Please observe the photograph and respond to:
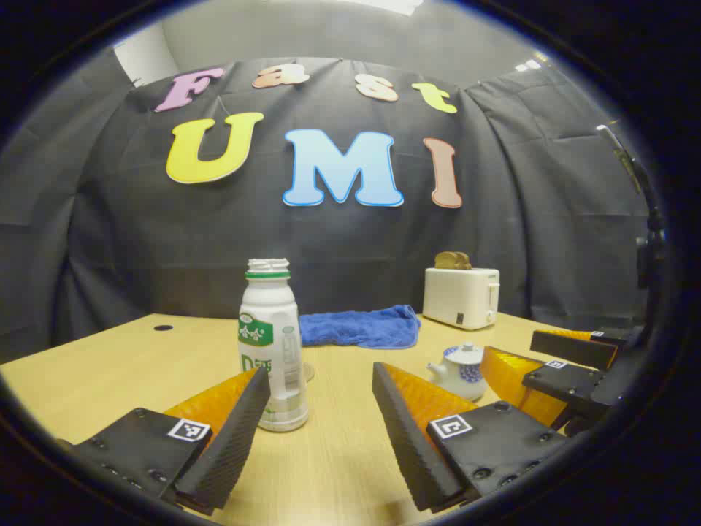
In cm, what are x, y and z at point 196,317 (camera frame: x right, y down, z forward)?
(-45.8, 18.8, 57.2)

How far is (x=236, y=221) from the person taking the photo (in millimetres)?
597

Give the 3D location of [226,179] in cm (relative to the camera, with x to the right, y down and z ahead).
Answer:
(-36.3, -29.3, 59.1)

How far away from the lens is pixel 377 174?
0.693m

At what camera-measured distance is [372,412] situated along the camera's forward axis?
233mm

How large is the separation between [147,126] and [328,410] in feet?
3.906

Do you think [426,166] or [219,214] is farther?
[426,166]

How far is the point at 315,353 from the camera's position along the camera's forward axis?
41.9 cm

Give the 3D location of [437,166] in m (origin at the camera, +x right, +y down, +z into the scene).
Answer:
(0.333, -0.400, 0.757)

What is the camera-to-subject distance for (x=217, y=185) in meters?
0.584

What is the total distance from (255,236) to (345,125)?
1.751 ft

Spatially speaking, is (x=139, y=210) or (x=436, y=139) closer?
(x=139, y=210)

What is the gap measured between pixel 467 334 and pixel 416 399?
0.506m

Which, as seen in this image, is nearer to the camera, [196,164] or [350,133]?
[196,164]

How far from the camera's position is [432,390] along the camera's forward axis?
10.3cm

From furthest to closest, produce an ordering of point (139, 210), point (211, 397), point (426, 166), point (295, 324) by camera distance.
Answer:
1. point (426, 166)
2. point (139, 210)
3. point (295, 324)
4. point (211, 397)

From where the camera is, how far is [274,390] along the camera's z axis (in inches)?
7.08

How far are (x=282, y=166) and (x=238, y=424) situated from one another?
2.340 feet

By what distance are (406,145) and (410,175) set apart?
0.486ft

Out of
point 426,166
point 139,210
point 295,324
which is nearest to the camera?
point 295,324

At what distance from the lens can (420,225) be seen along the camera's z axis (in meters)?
0.723

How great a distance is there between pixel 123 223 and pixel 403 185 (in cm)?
96.4

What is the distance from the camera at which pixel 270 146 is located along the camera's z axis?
624 millimetres
